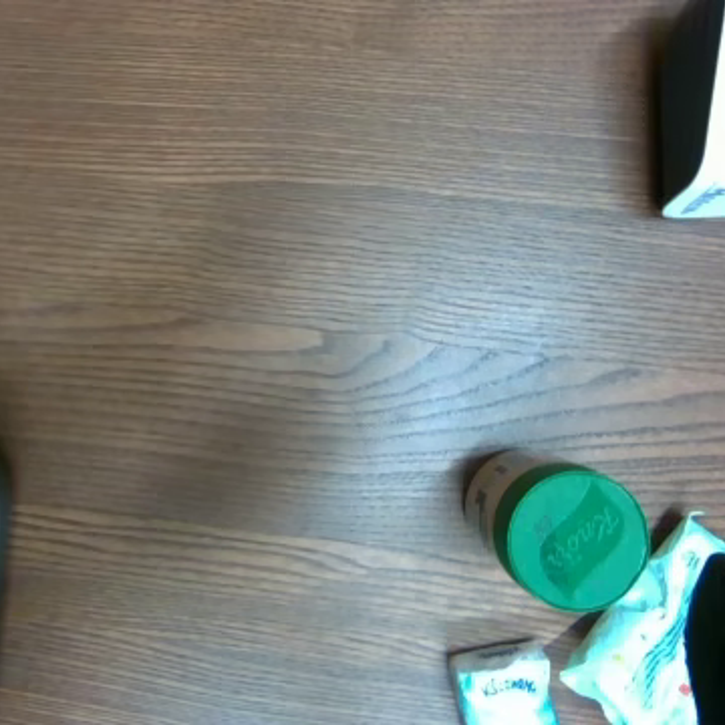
Query: Up or down: where is the jar lid in the image relative to the packet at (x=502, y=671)?
Result: Up
Query: Looking at this image, is the jar lid too wide for a gripper whose fingers open to 13 cm? Answer yes or no.
Result: No
